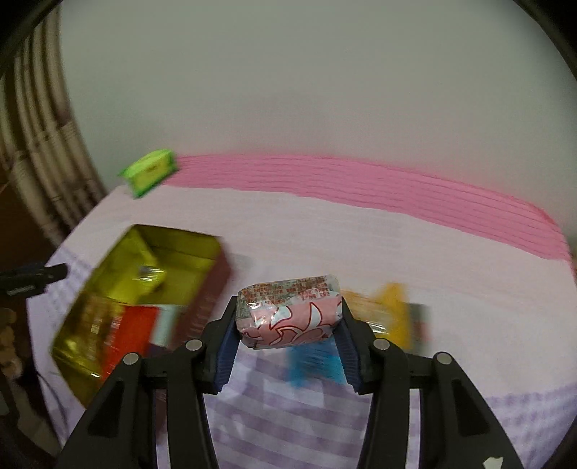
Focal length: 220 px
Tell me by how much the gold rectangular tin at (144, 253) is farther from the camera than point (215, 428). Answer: around 15.1 cm
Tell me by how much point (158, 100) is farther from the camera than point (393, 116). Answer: around 11.7 cm
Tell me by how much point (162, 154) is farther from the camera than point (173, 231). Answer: around 20.1 cm
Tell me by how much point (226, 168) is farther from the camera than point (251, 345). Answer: around 34.7 cm
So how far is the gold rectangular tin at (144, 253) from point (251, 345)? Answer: around 27.6 cm
